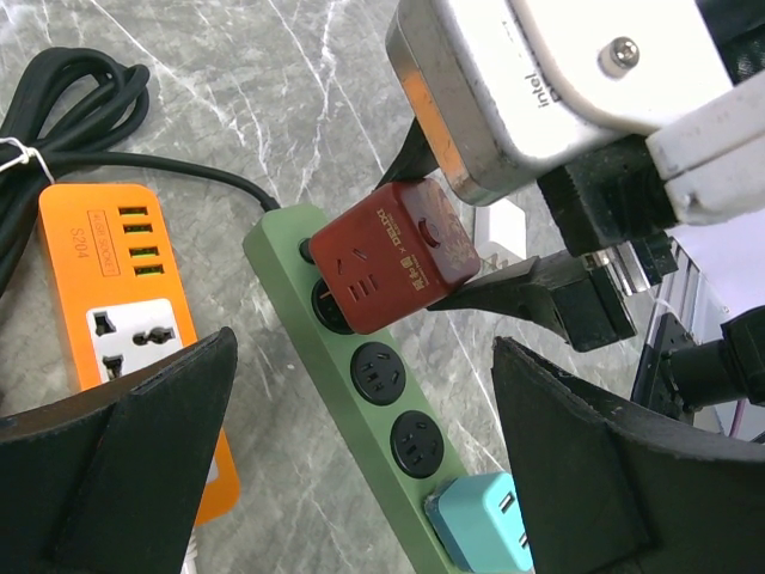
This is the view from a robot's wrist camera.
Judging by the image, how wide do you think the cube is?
About 2.9 inches, judging by the image.
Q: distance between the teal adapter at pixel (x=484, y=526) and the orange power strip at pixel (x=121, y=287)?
Approximately 7.7 inches.
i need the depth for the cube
It's 8.1 inches away.
